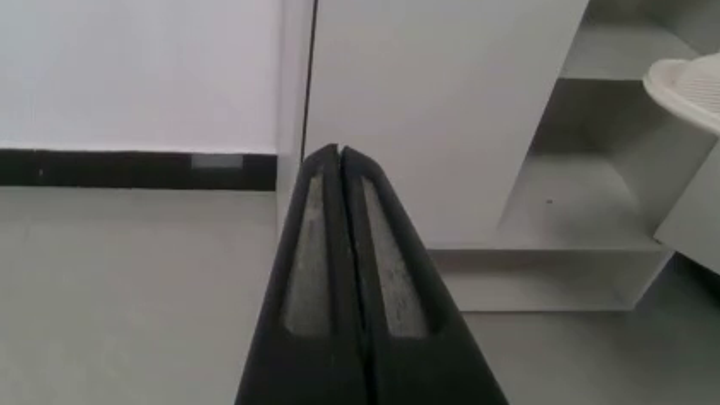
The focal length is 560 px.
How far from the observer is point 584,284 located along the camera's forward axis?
0.931m

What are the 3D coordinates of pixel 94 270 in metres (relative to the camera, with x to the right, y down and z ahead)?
(-0.400, 0.103, 0.784)

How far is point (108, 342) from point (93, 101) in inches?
14.74

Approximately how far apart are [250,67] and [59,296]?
44.2 cm

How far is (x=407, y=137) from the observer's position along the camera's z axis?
0.619 m

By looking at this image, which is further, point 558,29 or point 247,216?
point 247,216

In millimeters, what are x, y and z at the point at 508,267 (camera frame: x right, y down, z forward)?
(230, 102, 909)

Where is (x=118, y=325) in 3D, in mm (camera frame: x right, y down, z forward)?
(-337, 172, 732)

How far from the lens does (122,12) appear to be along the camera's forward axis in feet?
2.438

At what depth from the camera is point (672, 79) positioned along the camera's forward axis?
18.02 inches

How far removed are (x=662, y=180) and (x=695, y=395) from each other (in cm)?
31.0

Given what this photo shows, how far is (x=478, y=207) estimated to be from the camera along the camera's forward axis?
71.0 cm

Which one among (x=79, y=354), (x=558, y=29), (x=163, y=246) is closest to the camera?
(x=558, y=29)

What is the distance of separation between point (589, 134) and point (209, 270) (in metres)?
0.660

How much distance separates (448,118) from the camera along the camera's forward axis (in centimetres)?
61.4

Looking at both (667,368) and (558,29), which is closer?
(558,29)

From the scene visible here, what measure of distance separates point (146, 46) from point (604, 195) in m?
0.723

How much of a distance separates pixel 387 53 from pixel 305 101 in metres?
0.095

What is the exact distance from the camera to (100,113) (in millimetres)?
832

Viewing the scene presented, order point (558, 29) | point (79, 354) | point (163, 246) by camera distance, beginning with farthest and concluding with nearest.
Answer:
point (163, 246) → point (79, 354) → point (558, 29)

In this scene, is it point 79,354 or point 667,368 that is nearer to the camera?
point 79,354

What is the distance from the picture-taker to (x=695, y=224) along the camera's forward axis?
0.770 m

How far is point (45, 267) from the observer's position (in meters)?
0.772
